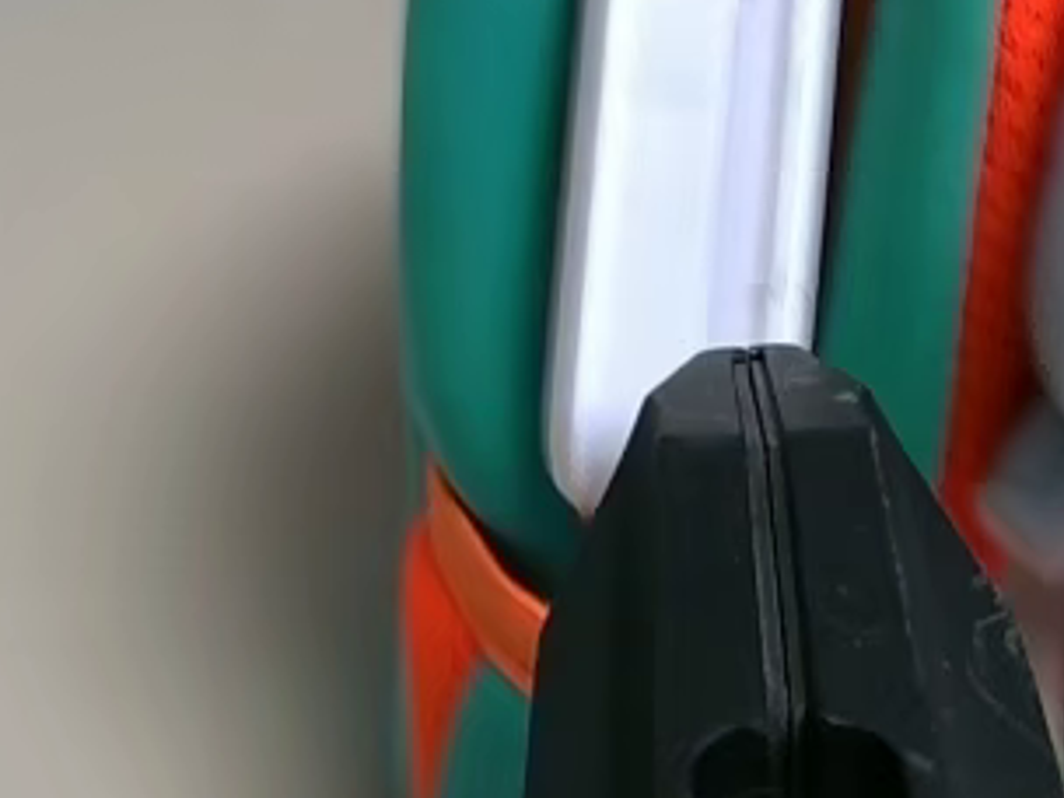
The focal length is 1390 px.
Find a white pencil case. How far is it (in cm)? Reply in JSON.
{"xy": [708, 131], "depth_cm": 15.8}
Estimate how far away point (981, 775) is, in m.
0.074
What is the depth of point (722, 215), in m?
0.158
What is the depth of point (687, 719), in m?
0.080
